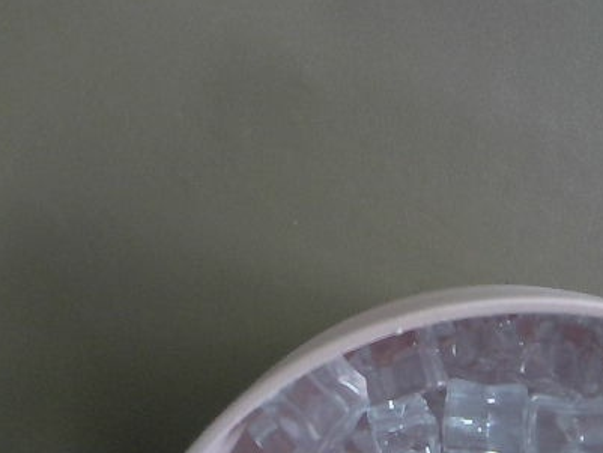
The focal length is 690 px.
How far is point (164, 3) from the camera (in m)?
0.245
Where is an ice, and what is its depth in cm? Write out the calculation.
Position in the image: (486, 416)
Opposite edges: (442, 426), (523, 433)
Span in the image = √((523 - 442)² + (433 - 426)²) = 81 px
Real span ≈ 2.3 cm
Depth = focal length · real span / span in the image = 690 · 2.3 / 81 = 19.6 cm
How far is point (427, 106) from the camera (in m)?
0.248
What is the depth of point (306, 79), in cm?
24.8
